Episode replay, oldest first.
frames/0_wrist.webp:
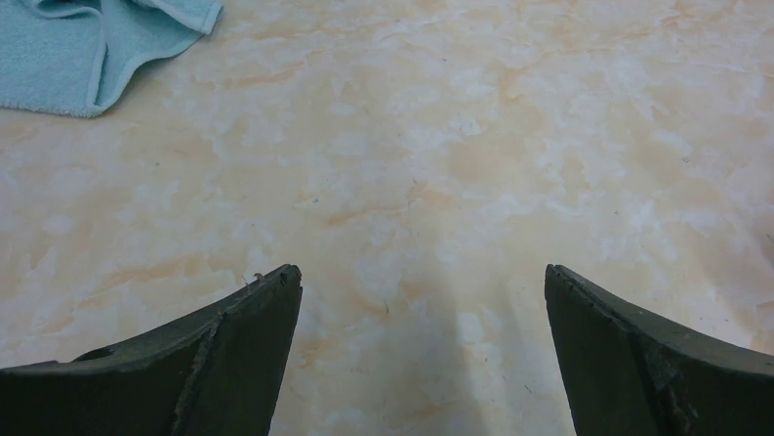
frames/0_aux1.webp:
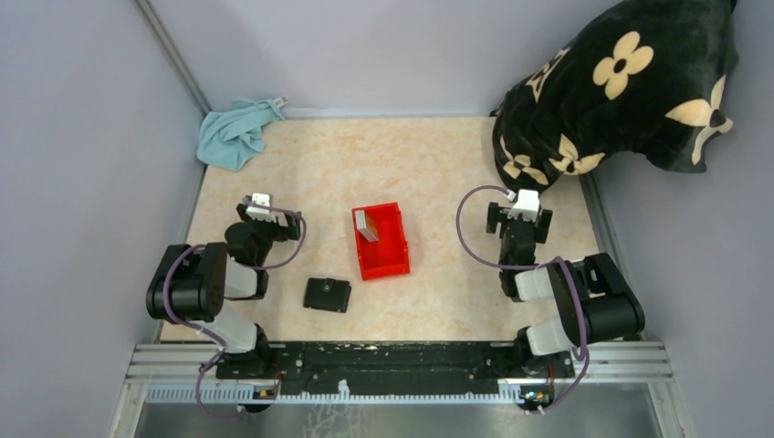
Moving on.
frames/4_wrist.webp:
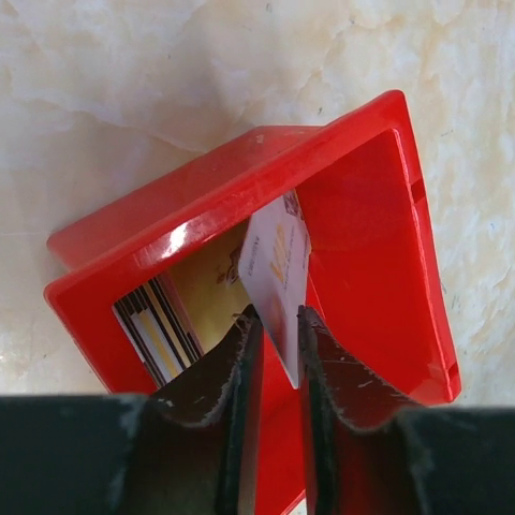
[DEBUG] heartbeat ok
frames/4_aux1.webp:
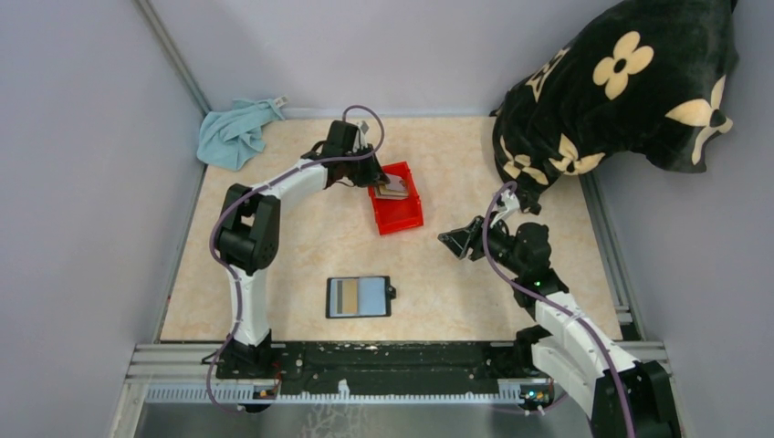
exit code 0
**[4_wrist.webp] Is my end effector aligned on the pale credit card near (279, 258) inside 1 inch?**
Yes

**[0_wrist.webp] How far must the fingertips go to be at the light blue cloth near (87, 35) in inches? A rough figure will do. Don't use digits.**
Thirteen inches

